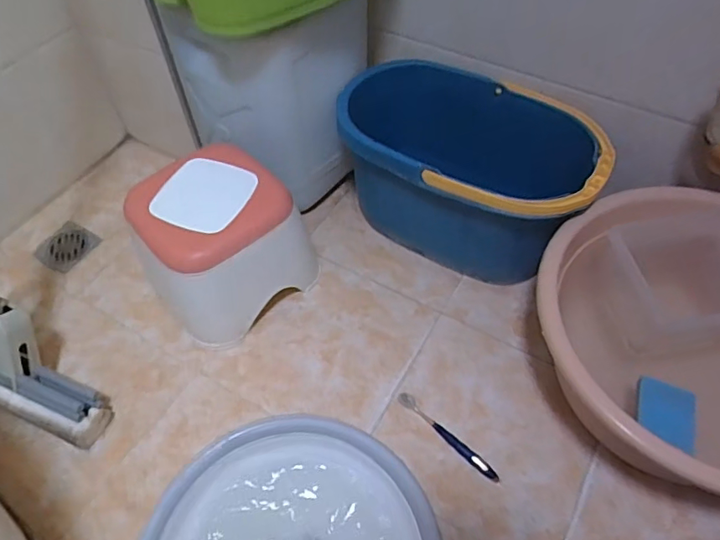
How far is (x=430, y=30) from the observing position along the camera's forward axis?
91.7 centimetres

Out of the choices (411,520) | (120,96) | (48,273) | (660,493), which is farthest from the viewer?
(120,96)

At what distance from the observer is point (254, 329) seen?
903 millimetres

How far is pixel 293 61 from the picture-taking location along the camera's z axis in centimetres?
78.0

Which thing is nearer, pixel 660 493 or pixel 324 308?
pixel 660 493

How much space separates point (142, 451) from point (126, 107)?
0.74m

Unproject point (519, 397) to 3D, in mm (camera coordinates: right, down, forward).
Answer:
(244, 196, 802)

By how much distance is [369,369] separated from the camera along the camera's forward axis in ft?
2.76

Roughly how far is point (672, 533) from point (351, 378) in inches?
19.16

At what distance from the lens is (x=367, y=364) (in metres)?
0.85

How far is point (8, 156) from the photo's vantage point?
0.98m

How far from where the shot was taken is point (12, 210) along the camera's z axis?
1008 millimetres

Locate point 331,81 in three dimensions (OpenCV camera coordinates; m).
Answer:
(-0.047, -0.308, 0.856)

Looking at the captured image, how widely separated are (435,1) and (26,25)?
0.72 m

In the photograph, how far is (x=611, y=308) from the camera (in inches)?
29.17

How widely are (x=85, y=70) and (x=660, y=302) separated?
1153mm

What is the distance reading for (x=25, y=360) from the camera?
0.78m

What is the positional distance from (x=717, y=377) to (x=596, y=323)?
0.26 meters

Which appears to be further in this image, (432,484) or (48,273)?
(48,273)

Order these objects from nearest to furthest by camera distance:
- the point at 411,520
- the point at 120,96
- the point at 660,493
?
the point at 411,520 → the point at 660,493 → the point at 120,96

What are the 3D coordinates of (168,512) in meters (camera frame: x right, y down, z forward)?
(-0.229, 0.289, 0.630)

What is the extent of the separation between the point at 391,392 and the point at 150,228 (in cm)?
43.9

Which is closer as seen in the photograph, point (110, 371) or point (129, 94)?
point (110, 371)
